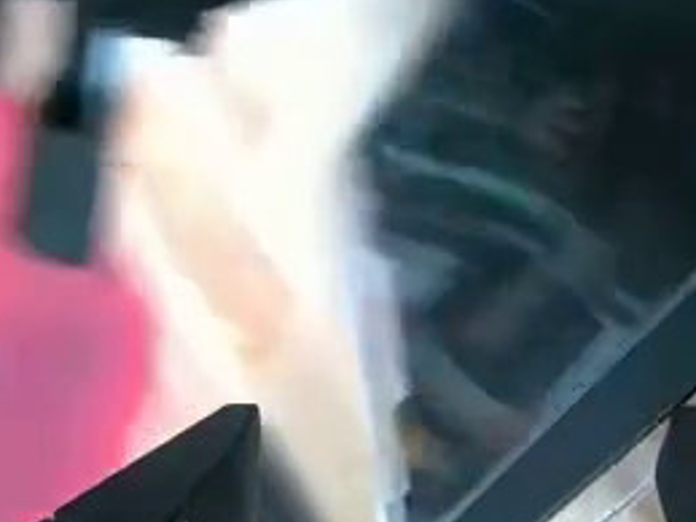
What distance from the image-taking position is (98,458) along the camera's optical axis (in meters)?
0.359

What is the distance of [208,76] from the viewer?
341 mm

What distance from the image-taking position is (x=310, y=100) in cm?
28.4

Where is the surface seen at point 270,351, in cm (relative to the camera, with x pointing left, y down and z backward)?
(2.6, 3.1, -29.8)

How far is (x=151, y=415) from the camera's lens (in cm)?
36.6

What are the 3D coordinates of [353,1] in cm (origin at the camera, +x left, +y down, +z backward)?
(-0.2, -7.8, -26.7)

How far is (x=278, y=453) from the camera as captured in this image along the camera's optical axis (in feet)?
0.956

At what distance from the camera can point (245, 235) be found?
314mm

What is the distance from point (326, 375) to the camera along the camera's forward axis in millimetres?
272

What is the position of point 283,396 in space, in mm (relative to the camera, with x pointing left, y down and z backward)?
(21, 45, -291)

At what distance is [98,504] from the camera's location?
77 mm

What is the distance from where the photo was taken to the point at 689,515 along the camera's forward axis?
0.310 ft
